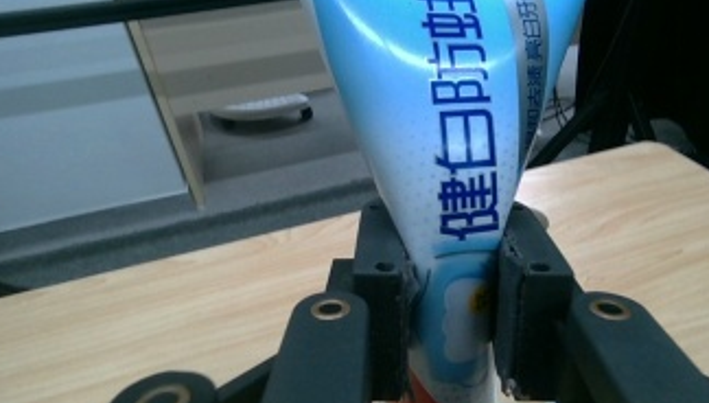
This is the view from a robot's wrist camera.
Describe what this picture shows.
A black robotic gripper holds a blue and white toothpaste tube with Chinese writing above a light wooden table.
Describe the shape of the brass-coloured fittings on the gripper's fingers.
Round, like rings
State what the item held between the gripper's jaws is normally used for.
It is normally used for cleaning teeth.
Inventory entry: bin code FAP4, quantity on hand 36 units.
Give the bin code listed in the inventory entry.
The bin code is FAP4.
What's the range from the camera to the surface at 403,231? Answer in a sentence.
The surface at 403,231 lies at roughly 8.6 cm from the camera.
